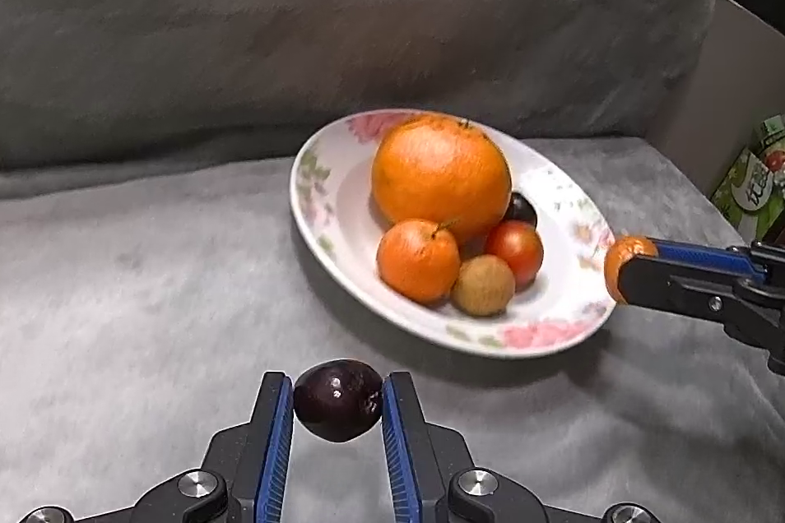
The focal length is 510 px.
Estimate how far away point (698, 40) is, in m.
0.363
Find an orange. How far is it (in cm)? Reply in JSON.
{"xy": [436, 168], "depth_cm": 22.8}
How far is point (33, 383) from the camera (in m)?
0.170
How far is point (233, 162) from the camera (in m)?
0.296
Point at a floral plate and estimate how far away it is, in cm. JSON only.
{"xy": [550, 317], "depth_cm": 21.9}
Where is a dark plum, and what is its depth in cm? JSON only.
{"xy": [340, 395], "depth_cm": 11.9}
